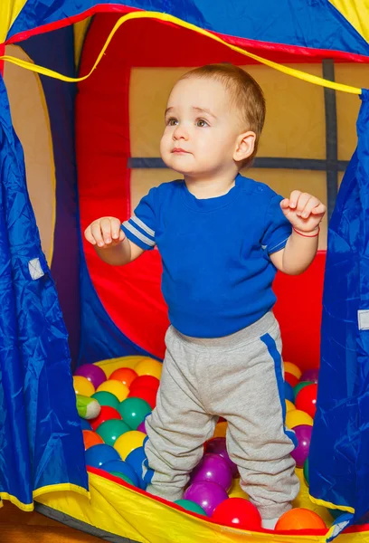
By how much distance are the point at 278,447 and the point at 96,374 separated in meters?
0.75

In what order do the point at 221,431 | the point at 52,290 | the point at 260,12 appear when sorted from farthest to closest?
the point at 221,431 → the point at 52,290 → the point at 260,12

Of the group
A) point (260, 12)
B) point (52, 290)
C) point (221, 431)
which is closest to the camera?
point (260, 12)

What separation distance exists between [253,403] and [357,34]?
69 centimetres

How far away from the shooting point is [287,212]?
125 centimetres

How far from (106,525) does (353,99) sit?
1184 mm

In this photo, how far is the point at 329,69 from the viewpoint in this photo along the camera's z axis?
190 cm

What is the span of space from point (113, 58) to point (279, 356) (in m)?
0.98

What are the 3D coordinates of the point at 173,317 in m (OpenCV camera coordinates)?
(-0.02, 0.09, 1.46)

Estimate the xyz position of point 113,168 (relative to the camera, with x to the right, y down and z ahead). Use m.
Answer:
(-0.19, -0.28, 2.07)

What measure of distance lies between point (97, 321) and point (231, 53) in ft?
2.74

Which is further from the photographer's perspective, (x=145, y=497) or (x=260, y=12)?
(x=145, y=497)

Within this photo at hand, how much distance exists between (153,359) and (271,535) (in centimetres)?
88

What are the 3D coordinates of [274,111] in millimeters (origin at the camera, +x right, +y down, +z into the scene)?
(230, -408, 1943)

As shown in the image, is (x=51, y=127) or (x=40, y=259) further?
(x=51, y=127)

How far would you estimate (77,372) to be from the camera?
2.11m

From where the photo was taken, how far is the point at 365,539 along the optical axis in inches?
53.1

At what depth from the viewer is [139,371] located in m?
2.12

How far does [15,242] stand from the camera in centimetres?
133

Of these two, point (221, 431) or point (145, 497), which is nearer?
point (145, 497)

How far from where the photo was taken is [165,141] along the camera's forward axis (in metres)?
1.36

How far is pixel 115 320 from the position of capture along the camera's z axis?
85.7 inches

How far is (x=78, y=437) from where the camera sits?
4.80 feet
